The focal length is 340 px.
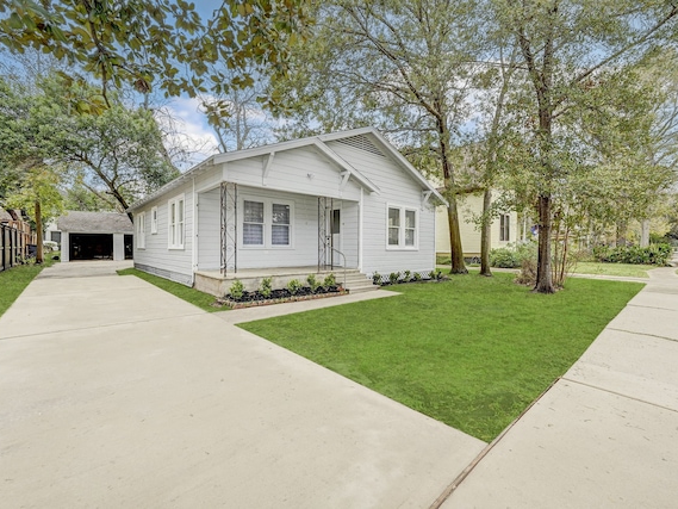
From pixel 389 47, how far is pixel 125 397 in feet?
43.1

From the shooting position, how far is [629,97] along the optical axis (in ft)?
24.9

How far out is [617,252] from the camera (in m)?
20.9

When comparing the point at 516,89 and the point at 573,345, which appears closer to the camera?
the point at 573,345

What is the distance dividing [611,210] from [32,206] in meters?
24.8

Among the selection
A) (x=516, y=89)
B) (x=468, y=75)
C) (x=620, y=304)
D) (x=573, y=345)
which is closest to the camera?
(x=573, y=345)

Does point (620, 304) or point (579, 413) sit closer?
point (579, 413)

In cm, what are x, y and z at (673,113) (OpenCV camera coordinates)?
(2326, -974, 2226)

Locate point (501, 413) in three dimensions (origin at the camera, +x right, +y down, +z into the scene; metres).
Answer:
(1.32, 1.29, 2.68)

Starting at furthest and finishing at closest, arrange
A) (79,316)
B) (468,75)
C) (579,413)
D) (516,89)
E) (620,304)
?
(468,75), (516,89), (620,304), (79,316), (579,413)

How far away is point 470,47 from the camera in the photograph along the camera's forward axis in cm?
967

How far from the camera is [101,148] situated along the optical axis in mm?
16936

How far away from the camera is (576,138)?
8015mm

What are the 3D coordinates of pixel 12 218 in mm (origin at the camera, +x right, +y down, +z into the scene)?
(-24481, -2686, 26511)

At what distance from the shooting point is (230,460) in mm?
2119

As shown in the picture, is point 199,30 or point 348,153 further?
point 348,153

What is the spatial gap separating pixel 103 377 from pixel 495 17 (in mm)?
10937

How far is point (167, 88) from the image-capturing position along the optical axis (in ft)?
9.83

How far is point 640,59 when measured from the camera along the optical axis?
7619 millimetres

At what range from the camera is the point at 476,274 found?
14305 mm

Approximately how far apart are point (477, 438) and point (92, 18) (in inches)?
147

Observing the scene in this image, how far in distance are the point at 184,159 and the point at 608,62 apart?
21606 mm

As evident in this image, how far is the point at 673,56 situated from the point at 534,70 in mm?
2984
